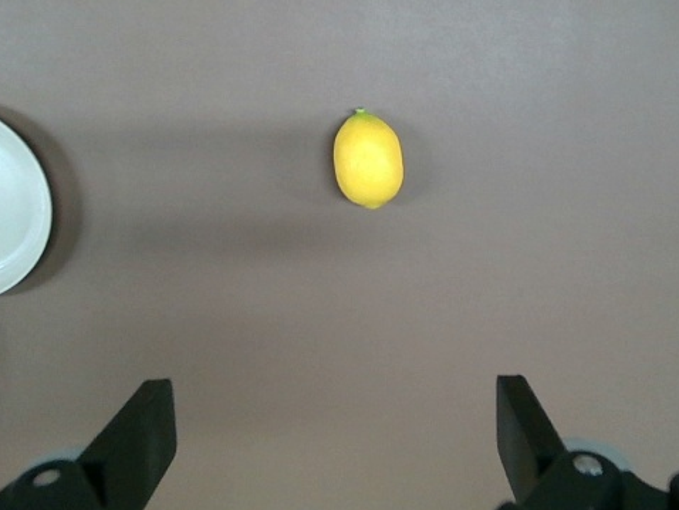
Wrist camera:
Along the gripper's pointing direction, the lemon @ 367,147 lies ahead of the fingertips by 338 mm.
The lateral move that lines the hand up with the lemon @ 367,147 is 9 mm right.
